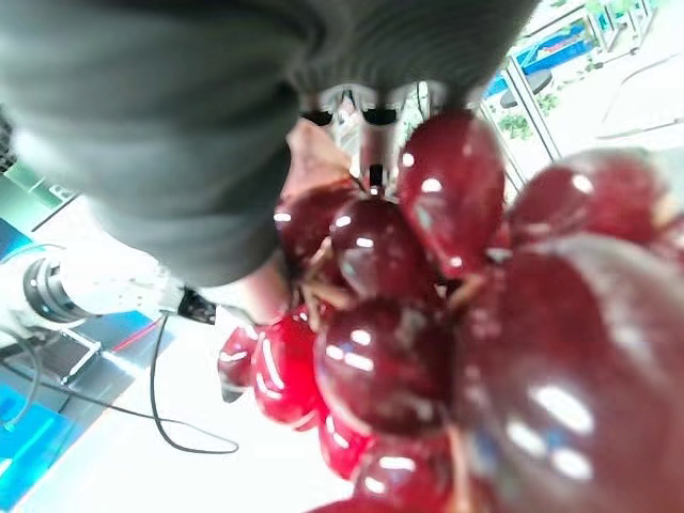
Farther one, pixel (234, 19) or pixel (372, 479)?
The more distant is pixel (372, 479).
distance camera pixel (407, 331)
The depth is 7 cm.
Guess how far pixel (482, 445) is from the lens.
Pixel (482, 445) sits about 7 cm away.
